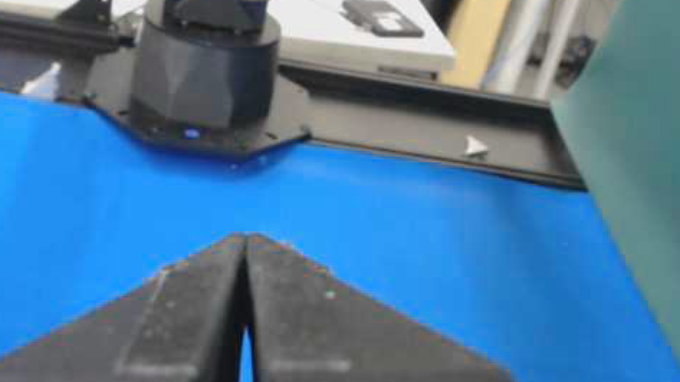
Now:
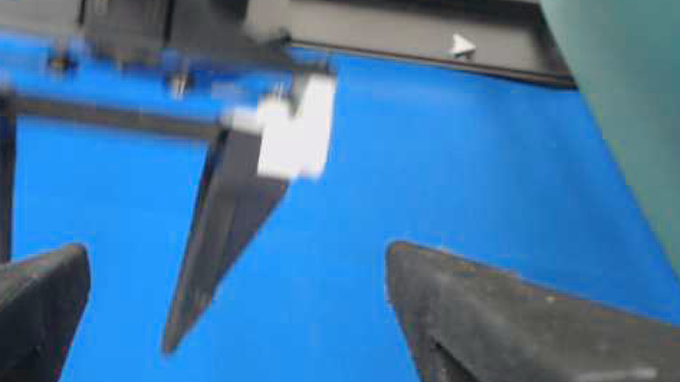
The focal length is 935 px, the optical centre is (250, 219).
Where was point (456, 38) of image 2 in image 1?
[470, 139]
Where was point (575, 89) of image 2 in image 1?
[585, 191]
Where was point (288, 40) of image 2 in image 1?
[308, 138]
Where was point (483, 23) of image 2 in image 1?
[496, 126]
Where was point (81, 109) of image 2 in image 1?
moved
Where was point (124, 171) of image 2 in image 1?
[150, 260]
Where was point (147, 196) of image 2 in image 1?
hidden
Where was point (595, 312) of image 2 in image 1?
on the gripper
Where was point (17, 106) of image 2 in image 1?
moved
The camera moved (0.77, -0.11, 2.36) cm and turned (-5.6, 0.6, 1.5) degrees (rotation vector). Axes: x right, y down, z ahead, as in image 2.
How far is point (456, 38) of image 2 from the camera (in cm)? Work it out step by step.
Match in image 1: (470, 139)
Lens distortion: small
Corrected for the turn = (470, 139) rotated by (5.6, -0.6, -1.5) degrees = (459, 40)
Shift in x = 459 - 456 = 3 px, too small to triangulate
Depth by eye ≈ 85.8 cm
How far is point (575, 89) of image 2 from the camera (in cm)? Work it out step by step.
Match in image 1: (585, 191)
Lens distortion: small
Corrected for the turn = (585, 191) rotated by (5.6, -0.6, -1.5) degrees = (575, 91)
Shift in y = 91 - 89 = 2 px, too small to triangulate
Depth by eye ≈ 83.5 cm
